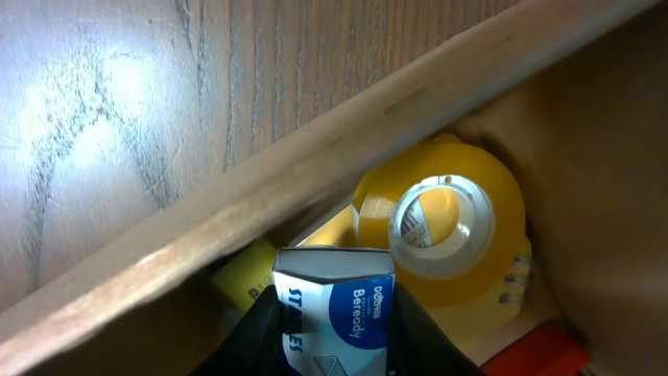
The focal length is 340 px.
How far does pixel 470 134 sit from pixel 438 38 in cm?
3.9

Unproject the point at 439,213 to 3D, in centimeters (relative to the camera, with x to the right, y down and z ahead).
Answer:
(4.1, 1.0, 12.6)

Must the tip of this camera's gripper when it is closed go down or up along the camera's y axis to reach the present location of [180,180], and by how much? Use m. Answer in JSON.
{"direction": "up", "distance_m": 0.037}

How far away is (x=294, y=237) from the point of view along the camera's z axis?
138 mm

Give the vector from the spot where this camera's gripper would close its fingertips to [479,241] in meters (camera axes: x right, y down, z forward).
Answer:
(0.057, -0.014, 0.033)

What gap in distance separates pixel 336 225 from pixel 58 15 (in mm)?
123

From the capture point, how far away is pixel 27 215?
0.422 ft

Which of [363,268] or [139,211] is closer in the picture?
[363,268]

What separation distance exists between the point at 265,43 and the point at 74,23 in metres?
0.07

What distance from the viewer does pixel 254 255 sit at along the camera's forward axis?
0.13m

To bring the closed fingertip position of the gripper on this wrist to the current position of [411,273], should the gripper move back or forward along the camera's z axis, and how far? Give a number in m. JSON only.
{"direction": "forward", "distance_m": 0.030}

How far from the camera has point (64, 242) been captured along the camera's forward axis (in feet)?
0.43

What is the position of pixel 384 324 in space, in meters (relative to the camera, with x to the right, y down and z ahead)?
(0.013, 0.034, 0.083)

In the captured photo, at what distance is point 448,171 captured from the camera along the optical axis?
4.81 inches

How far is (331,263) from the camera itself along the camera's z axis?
0.09 m

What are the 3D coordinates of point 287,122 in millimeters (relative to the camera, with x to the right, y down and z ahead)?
(-17, -24, 130)

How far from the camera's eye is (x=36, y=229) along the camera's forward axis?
0.426 ft

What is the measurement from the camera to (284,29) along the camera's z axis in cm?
12.3

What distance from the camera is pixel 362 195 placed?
0.12 meters

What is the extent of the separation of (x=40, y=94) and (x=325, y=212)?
0.11m

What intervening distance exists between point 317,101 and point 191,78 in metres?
0.05

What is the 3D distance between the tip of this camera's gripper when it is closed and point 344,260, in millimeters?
19

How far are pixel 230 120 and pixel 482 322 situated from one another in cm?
13.2

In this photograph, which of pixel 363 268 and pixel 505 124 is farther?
pixel 505 124

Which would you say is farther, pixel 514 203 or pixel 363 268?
pixel 514 203
